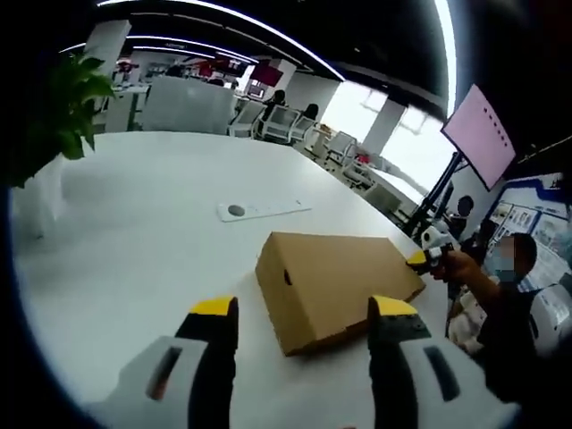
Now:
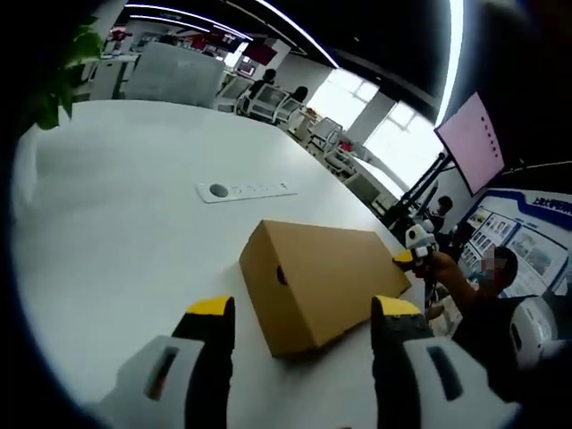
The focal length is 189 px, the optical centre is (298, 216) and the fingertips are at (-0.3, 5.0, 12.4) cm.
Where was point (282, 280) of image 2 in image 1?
[290, 286]
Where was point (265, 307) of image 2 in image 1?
[277, 311]
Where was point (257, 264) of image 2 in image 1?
[269, 272]
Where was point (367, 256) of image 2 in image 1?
[379, 260]
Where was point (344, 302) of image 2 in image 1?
[350, 304]
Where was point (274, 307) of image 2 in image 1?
[284, 311]
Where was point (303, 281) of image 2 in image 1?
[309, 285]
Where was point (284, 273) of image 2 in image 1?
[291, 279]
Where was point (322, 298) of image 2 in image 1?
[327, 301]
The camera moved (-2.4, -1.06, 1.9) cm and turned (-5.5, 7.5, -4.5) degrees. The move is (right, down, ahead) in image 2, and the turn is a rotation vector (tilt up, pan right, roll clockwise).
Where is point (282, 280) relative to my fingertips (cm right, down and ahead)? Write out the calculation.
Same point in image 1: (290, 286)
Lens distortion: small
With the camera's turn undone = (290, 286) rotated by (5.5, -7.5, 4.5) degrees = (261, 265)
Disparity in x = 261 - 282 = -21 px
Pixels from centre = 261 - 298 = -37 px
Depth = (focal length × move right - pixels from centre × move ahead) / disparity = (189 × (-2.4) - (-37) × 1.9) / (-21) = (-453.6 - (-70.3)) / (-21) = -383.3 / (-21) = 18.3 cm
Right of the camera ≈ -1.6 cm
Down from the camera ≈ 6.4 cm
Offset = (right, down, depth) - fingertips = (-1.6, 6.4, 18.3) - (-0.3, 5.0, 12.4) = (-1.3, 1.4, 5.9) cm
Between the fingers? no
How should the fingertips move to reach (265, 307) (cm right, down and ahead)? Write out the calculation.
Same point in image 1: (277, 311)
Lens distortion: small
With the camera's turn undone = (277, 311) rotated by (5.5, -7.5, 4.5) degrees = (246, 288)
Disparity in x = 246 - 265 = -19 px
Pixels from centre = 246 - 298 = -52 px
Depth = (focal length × move right - pixels from centre × move ahead) / disparity = (189 × (-2.4) - (-52) × 1.9) / (-19) = (-453.6 - (-98.8)) / (-19) = -354.8 / (-19) = 18.7 cm
Right of the camera ≈ -3.6 cm
Down from the camera ≈ 9.9 cm
Offset = (right, down, depth) - fingertips = (-3.6, 9.9, 18.7) - (-0.3, 5.0, 12.4) = (-3.3, 4.9, 6.3) cm
Between the fingers? no
